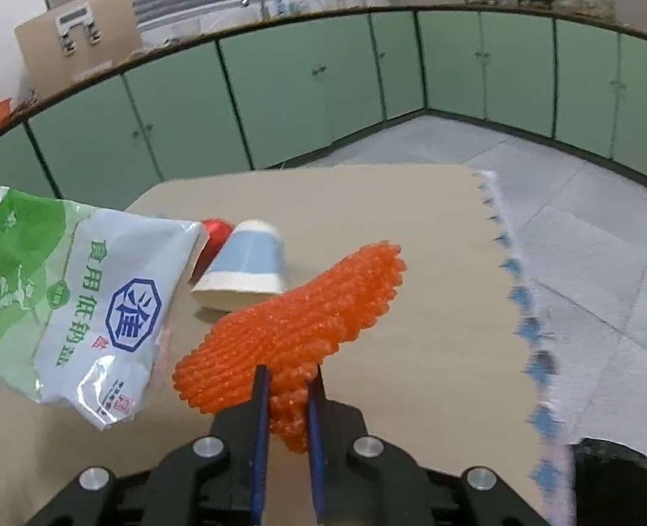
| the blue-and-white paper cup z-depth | 11.6 inches |
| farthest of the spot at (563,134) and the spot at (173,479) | the spot at (563,134) |
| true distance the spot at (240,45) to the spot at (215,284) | 60.0 inches |
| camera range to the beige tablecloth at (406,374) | 9.3 inches |
